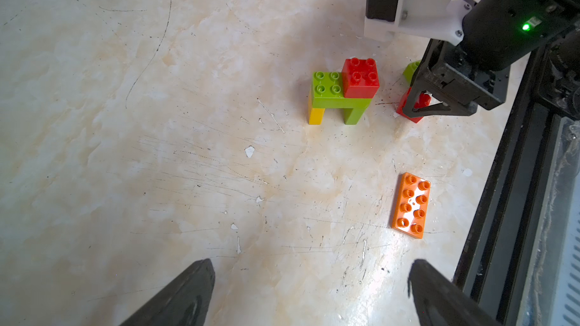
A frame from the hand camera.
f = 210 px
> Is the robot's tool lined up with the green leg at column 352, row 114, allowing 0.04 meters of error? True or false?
False
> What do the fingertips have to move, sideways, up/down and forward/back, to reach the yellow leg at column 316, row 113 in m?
0.011 meters right; 0.013 meters up; 0.182 meters forward
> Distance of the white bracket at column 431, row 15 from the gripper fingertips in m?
Approximately 0.224 meters
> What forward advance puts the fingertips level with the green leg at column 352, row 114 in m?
Approximately 0.185 meters
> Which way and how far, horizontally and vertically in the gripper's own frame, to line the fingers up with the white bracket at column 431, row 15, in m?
0.112 meters right; 0.105 meters up
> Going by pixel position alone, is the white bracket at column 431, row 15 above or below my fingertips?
Above
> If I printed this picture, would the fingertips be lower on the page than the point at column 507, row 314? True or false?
False
